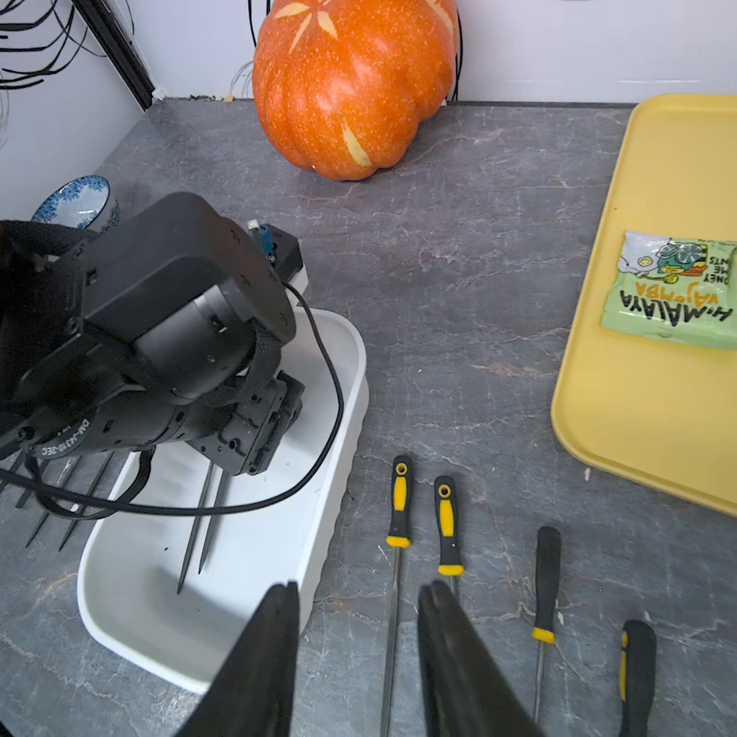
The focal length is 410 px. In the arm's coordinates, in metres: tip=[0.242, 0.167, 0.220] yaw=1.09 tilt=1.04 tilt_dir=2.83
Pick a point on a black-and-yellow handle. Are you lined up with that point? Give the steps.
Black-and-yellow handle: pixel (403, 467)
Going straight down, the gripper lands at: (444, 626)
Error right in the picture ≈ -0.020 m
Error up in the picture ≈ 0.098 m
Picture right, in the arm's axes = (cos(yaw), sin(yaw)) = (cos(1.09), sin(1.09)) = (0.462, 0.887)
Picture up, in the arm's axes = (-sin(yaw), cos(yaw)) = (-0.887, 0.462)
Move = error right · picture right + error up · picture up = -0.020 · (0.462, 0.887) + 0.098 · (-0.887, 0.462) = (-0.096, 0.028) m
New position = tip + move = (0.242, 0.167) + (-0.096, 0.028) = (0.146, 0.195) m
Distance to move = √((-0.096)² + 0.028²) = 0.100 m
Lined up (within 0.02 m)? 0.100 ≥ 0.02, so no
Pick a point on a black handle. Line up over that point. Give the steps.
Black handle: pixel (546, 535)
Going straight down, the gripper lands at: (444, 626)
Error right in the picture ≈ 0.071 m
Error up in the picture ≈ 0.047 m
Picture right, in the arm's axes = (cos(yaw), sin(yaw)) = (cos(1.09), sin(1.09)) = (0.462, 0.887)
Picture up, in the arm's axes = (-sin(yaw), cos(yaw)) = (-0.887, 0.462)
Move = error right · picture right + error up · picture up = 0.071 · (0.462, 0.887) + 0.047 · (-0.887, 0.462) = (-0.009, 0.085) m
New position = tip + move = (0.242, 0.167) + (-0.009, 0.085) = (0.233, 0.252) m
Distance to move = √((-0.009)² + 0.085²) = 0.085 m
Already lined up (within 0.02 m)? 0.085 ≥ 0.02, so no
